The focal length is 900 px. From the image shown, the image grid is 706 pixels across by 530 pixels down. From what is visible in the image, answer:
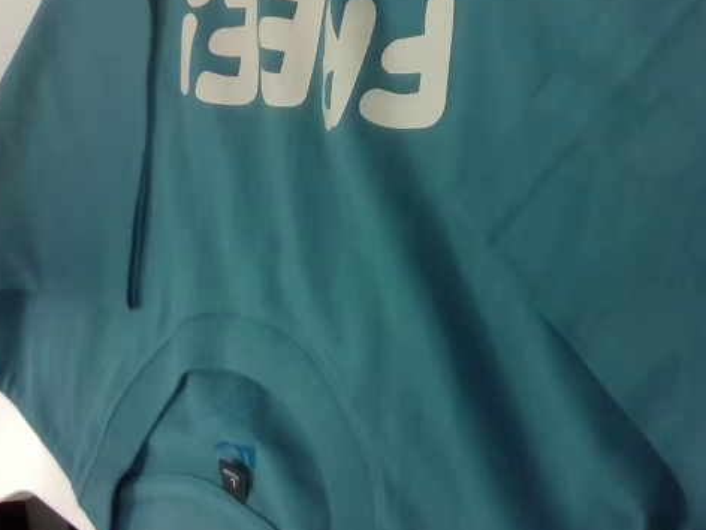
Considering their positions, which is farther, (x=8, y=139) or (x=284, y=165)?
(x=8, y=139)

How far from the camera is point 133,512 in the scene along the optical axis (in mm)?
400

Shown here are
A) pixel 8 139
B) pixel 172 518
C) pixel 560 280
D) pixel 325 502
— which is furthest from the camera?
pixel 8 139

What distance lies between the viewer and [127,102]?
0.432 metres

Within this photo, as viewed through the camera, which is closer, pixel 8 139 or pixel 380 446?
pixel 380 446

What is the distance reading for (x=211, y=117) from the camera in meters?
0.385

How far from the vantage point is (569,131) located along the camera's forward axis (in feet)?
0.841

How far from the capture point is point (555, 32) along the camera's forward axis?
262 millimetres

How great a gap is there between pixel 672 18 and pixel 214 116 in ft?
0.673

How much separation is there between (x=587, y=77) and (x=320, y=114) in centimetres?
11.2

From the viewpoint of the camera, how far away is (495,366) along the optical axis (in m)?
0.267

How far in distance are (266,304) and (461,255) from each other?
9.6cm

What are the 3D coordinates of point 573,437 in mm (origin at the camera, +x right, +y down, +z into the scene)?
(60, 47, 247)

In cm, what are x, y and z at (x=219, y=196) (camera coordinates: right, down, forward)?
(-5.5, -2.8, 37.6)

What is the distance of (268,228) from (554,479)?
15.3 cm

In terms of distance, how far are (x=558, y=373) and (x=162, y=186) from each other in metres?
0.220

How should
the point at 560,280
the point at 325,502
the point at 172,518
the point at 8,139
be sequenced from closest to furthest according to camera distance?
the point at 560,280, the point at 325,502, the point at 172,518, the point at 8,139

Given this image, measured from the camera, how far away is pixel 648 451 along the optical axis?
0.760ft

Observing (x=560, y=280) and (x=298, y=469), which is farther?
(x=298, y=469)

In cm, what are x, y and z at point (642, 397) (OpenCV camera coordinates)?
(7.5, 3.4, 23.4)

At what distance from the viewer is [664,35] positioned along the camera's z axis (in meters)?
0.238

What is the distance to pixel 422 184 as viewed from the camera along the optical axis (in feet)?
0.959

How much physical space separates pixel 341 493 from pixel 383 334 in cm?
5.7
